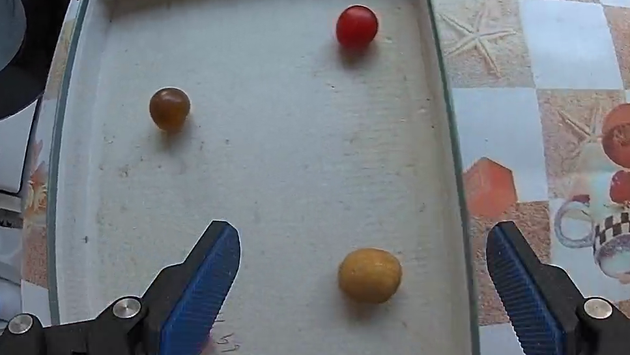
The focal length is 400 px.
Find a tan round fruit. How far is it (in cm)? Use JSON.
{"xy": [371, 273], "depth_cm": 16.1}
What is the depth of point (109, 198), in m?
0.195
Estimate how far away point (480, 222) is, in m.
0.195
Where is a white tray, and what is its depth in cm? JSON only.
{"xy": [324, 158], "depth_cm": 20.1}
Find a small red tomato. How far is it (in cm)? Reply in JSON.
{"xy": [356, 25], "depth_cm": 20.6}
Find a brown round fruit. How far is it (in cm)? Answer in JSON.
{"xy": [168, 108], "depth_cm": 19.0}
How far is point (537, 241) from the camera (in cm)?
19.1
